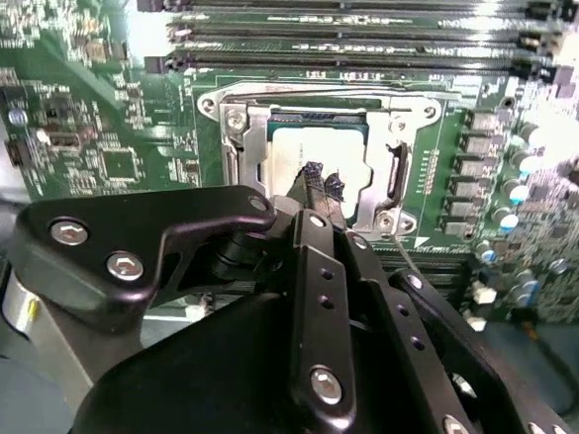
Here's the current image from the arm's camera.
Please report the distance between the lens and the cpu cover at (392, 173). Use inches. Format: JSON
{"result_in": 6.9}
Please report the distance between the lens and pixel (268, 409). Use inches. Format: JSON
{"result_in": 2.5}
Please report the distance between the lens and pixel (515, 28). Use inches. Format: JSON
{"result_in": 5.8}
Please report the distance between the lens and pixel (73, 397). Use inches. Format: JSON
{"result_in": 2.5}
